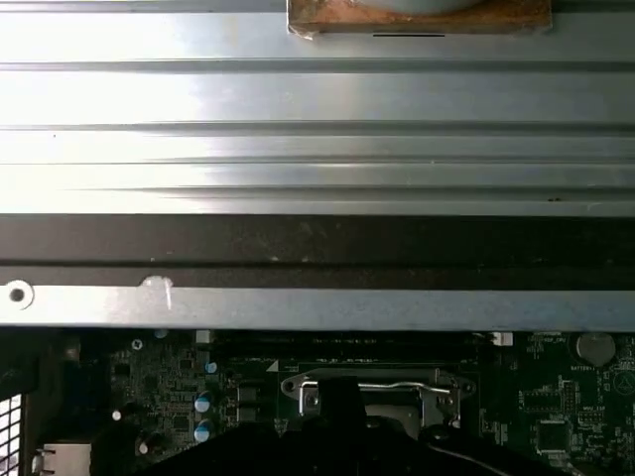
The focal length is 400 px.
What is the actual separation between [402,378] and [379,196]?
4.17 inches

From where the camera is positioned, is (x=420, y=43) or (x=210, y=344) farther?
(x=420, y=43)

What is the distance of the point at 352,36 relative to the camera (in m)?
0.242

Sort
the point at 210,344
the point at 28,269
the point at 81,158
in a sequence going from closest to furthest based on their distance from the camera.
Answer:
the point at 28,269, the point at 210,344, the point at 81,158

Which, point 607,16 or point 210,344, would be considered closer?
point 210,344

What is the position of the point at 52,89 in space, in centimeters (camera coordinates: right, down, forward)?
(-16.3, -9.4, 24.1)

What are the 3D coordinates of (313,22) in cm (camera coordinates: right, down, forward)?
(-0.1, -13.2, 23.5)

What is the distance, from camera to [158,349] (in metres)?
0.210

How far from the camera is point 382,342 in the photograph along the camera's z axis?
0.208 metres

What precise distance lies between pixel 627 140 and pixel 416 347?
188 mm

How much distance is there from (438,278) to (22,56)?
296 mm

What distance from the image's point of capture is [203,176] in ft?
0.793

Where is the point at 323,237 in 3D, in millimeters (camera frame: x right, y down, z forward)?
(1, -1, 62)

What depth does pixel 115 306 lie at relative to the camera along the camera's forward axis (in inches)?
2.49

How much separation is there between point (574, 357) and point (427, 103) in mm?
166

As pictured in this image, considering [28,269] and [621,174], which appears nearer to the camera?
[28,269]

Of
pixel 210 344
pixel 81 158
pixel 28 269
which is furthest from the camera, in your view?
pixel 81 158

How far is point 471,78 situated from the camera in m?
0.243

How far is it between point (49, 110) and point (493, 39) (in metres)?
0.279

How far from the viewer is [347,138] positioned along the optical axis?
24.2 cm

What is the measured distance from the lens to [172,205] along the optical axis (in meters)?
0.240

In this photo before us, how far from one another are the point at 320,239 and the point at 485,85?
0.230 metres

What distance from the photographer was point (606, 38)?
244 mm
